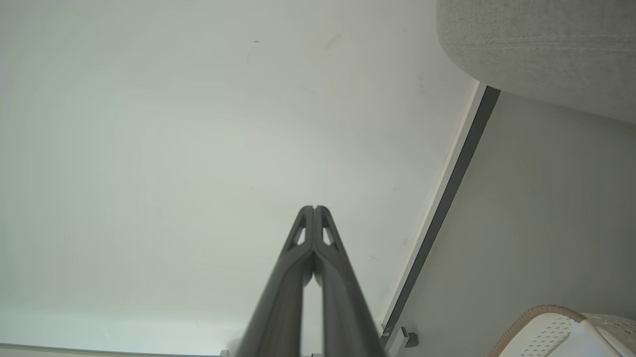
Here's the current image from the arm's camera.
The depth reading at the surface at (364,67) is 54cm.
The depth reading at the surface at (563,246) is 43cm.
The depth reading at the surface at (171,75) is 53cm.
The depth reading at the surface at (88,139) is 59cm.
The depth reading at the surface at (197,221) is 73cm.
